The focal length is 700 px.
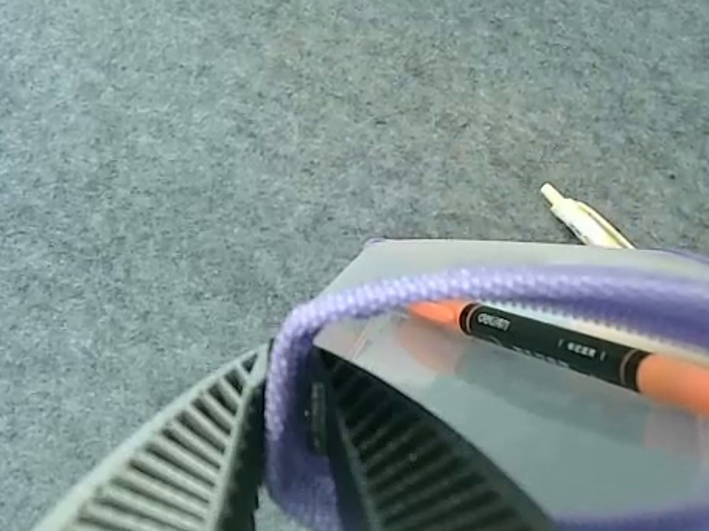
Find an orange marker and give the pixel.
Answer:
(591, 350)

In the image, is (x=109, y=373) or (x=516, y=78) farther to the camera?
(x=516, y=78)

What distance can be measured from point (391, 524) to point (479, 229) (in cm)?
24.1

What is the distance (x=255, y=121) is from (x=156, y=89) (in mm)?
51

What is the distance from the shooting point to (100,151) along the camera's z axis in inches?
12.56

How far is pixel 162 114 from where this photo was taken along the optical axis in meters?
0.330

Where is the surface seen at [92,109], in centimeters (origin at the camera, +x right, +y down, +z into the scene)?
(-12.3, -7.4, 32.7)

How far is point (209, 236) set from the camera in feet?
1.006

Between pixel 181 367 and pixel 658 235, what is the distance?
220 millimetres

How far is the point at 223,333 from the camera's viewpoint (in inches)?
11.41

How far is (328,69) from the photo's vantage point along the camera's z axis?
0.347 metres

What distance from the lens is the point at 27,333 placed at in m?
0.283

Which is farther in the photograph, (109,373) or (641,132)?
(641,132)

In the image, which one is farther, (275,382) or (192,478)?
(275,382)

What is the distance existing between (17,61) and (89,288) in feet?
0.417

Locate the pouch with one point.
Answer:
(621, 458)

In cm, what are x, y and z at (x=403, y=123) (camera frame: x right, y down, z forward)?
(2.4, -6.9, 33.8)

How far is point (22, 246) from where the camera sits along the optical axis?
298 mm

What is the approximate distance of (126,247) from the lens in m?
0.301
